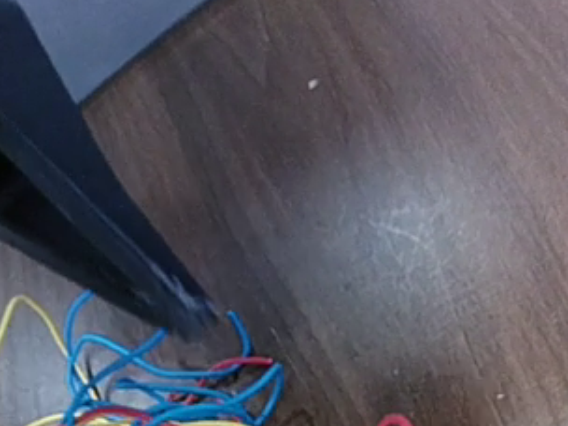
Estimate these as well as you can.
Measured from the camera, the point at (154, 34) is 12 inches away.
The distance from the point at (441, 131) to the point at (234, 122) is 3 inches.
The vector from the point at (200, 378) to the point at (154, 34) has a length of 7 inches.
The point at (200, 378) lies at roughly 8 inches from the camera.
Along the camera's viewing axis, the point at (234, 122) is 10 inches out.
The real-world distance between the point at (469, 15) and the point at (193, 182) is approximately 5 inches.
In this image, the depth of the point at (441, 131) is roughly 9 inches.
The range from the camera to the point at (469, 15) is 10 inches.
